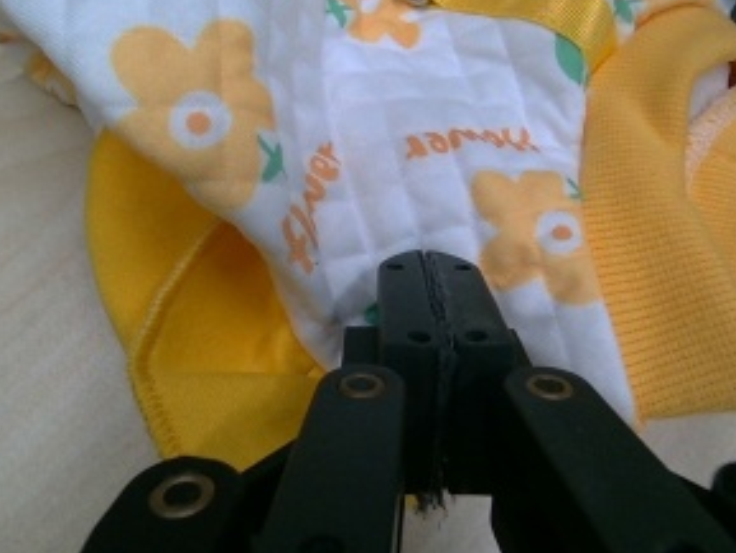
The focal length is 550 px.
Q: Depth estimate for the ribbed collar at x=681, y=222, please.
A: Its depth is about 8.7 cm.
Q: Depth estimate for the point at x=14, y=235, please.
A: Its depth is about 11.6 cm.
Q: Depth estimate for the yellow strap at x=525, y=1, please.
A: Its depth is about 11.2 cm.
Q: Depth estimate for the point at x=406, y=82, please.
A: Its depth is about 10.9 cm.
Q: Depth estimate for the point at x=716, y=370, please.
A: Its depth is about 7.9 cm.
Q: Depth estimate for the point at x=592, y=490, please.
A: Its depth is about 5.3 cm.
